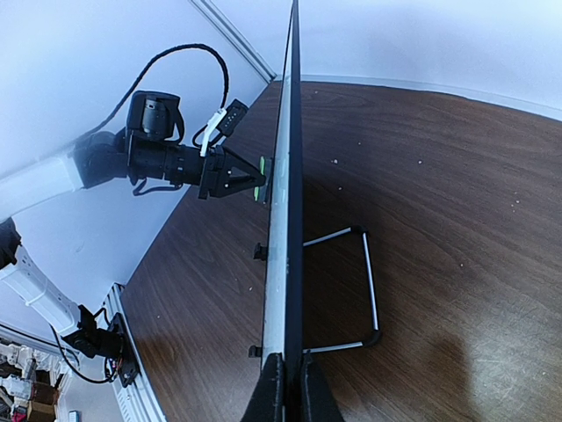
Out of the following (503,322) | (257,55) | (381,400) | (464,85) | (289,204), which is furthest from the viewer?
(257,55)

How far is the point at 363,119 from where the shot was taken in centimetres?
48.0

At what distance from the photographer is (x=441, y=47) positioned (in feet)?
1.144

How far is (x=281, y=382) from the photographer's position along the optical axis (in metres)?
0.073

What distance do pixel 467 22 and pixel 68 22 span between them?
75.1 cm

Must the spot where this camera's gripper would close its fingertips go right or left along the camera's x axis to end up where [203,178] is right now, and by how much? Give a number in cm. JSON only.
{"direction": "left", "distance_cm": 11.7}

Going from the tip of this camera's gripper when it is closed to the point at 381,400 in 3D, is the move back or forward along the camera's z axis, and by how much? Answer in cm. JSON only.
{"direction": "forward", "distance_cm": 16.9}

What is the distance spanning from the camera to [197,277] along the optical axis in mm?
532

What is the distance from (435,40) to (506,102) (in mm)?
136

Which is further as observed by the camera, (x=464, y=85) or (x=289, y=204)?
(x=464, y=85)

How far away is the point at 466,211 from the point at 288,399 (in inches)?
12.65

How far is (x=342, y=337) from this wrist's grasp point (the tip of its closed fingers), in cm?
26.0

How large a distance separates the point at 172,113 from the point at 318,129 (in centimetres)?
26.6

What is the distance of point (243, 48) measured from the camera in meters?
0.710

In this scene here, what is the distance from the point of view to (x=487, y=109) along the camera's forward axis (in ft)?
1.131

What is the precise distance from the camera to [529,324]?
209 mm

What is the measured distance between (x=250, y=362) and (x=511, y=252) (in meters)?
0.358

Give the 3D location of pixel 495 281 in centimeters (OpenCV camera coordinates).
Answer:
(22.1, 7.6, 25.2)

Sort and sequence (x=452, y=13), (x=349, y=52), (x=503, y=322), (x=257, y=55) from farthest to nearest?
(x=257, y=55), (x=349, y=52), (x=452, y=13), (x=503, y=322)

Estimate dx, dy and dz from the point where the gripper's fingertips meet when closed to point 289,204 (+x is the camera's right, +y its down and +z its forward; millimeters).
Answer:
(0, -57, 28)

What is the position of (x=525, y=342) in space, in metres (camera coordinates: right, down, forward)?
(0.235, 0.130, 0.204)

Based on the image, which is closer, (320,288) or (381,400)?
(381,400)

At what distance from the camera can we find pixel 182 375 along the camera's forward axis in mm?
434

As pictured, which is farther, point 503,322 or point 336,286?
point 336,286

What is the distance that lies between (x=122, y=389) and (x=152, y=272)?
28.4cm

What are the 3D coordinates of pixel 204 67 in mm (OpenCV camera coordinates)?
(-210, -368, 694)

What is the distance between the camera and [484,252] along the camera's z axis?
0.898 feet
